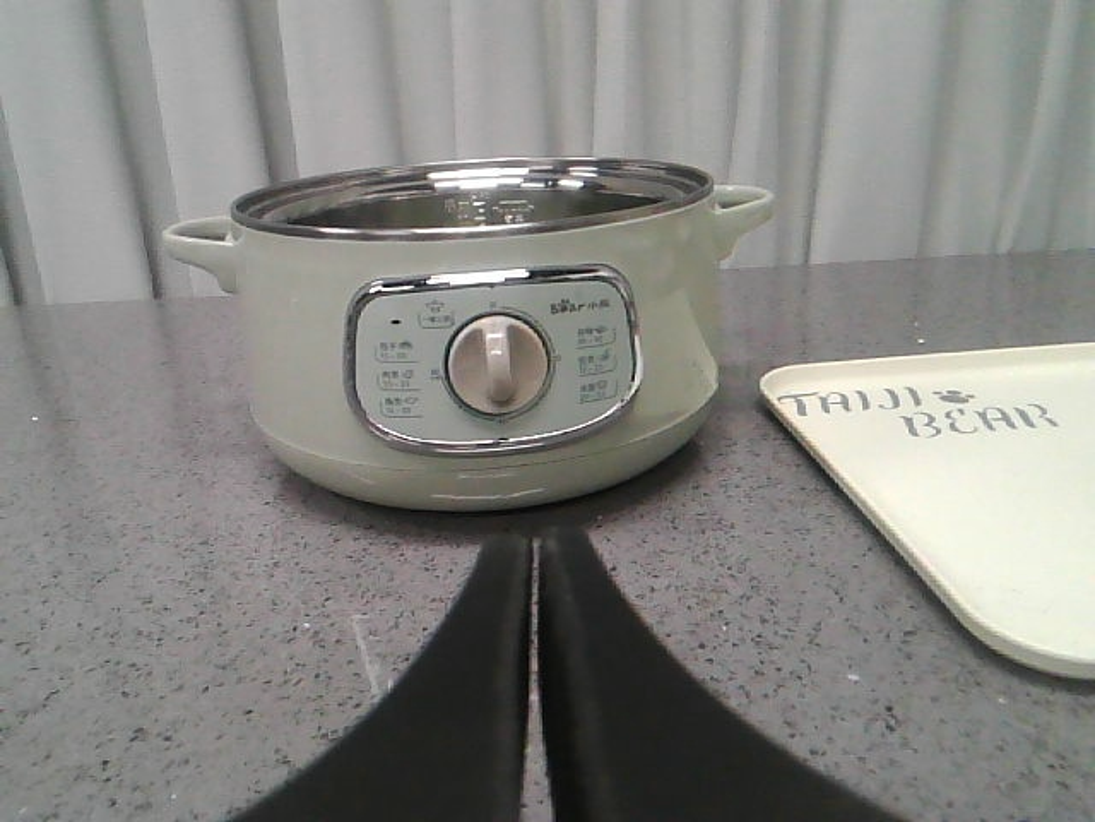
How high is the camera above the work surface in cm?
19.3 cm.
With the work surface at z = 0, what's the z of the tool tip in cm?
12.3 cm.
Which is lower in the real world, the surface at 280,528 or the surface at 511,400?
The surface at 280,528.
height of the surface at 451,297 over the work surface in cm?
11.1 cm.
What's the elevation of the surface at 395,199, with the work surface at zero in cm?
11.8 cm.
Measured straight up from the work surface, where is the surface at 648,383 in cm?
6.2 cm.
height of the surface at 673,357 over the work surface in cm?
6.8 cm.
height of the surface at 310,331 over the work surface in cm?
9.4 cm.
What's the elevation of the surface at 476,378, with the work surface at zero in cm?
8.1 cm.
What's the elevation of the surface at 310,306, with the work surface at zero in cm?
10.4 cm.
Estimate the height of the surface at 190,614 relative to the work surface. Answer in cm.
0.0 cm.
